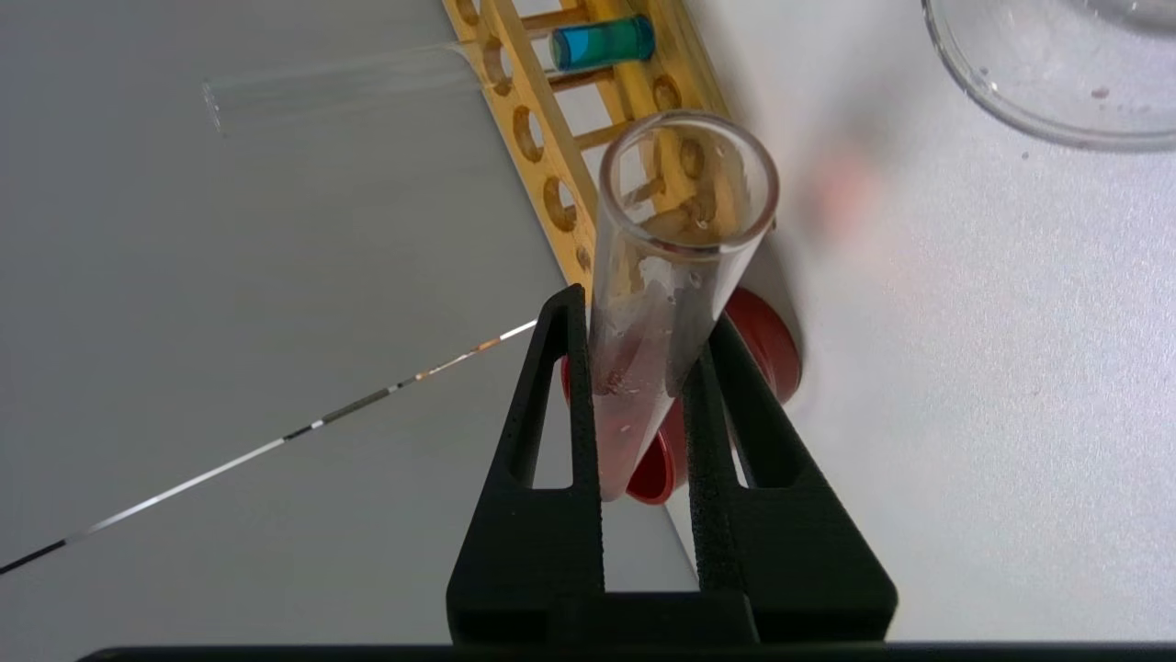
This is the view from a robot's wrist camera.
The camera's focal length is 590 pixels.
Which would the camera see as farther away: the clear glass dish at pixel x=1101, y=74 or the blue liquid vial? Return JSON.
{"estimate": "blue liquid vial"}
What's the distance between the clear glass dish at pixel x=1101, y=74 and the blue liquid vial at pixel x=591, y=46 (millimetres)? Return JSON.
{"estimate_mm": 169}
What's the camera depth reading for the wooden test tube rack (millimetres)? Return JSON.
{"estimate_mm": 224}
